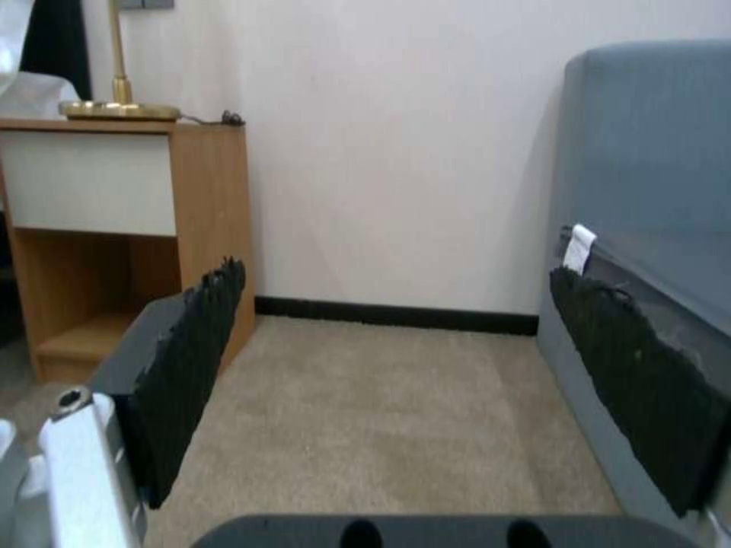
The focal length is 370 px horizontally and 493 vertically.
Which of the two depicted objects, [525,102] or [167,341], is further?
[525,102]

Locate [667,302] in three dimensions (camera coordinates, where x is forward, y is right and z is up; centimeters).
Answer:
(47.7, 39.1, -3.0)

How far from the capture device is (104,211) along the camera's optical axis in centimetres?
73.9

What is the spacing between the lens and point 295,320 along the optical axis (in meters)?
1.15

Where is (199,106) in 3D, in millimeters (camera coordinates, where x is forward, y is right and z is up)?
(1085, -489, 365)

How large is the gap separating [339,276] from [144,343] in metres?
1.05

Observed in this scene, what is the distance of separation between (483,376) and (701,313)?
53.0 cm

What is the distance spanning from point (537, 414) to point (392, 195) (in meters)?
0.56

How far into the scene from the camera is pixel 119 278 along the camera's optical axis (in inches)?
41.67

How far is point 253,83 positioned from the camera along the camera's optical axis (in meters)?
1.06

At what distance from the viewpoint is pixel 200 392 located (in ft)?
0.29

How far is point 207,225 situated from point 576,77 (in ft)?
2.92

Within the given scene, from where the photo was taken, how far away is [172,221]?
28.64 inches

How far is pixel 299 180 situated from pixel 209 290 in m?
1.02

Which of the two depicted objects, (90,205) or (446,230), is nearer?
(90,205)

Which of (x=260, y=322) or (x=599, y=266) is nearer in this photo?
(x=599, y=266)

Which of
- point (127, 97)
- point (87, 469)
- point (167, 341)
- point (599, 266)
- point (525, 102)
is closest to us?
point (87, 469)

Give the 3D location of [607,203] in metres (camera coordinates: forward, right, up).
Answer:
(0.820, 0.536, 0.114)

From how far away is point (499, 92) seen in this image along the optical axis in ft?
3.22

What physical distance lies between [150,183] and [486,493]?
75.2 centimetres

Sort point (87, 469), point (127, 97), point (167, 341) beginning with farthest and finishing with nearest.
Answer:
point (127, 97) → point (167, 341) → point (87, 469)

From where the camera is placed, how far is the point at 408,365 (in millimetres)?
952

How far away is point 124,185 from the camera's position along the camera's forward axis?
724mm
